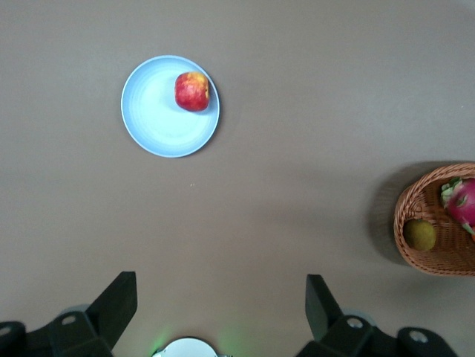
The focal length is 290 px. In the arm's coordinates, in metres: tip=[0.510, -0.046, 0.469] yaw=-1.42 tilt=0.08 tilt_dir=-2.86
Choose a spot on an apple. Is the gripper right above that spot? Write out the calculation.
Apple: at (191, 85)
Spot straight below the gripper: (233, 174)
Offset right in the picture ≈ -0.072 m
Offset up in the picture ≈ 0.178 m
Picture right, in the arm's axes = (cos(yaw), sin(yaw)) = (cos(-1.42), sin(-1.42)) = (0.150, -0.989)
Picture up, in the arm's axes = (-sin(yaw), cos(yaw)) = (0.989, 0.150)
Move = offset right · picture right + offset up · picture up = -0.072 · (0.150, -0.989) + 0.178 · (0.989, 0.150) = (0.165, 0.098) m
Goal = tip + move = (0.510, -0.046) + (0.165, 0.098) = (0.675, 0.052) m
Distance to move = √(0.165² + 0.098²) = 0.192 m
Lined up (within 0.02 m)? 0.192 ≥ 0.02, so no
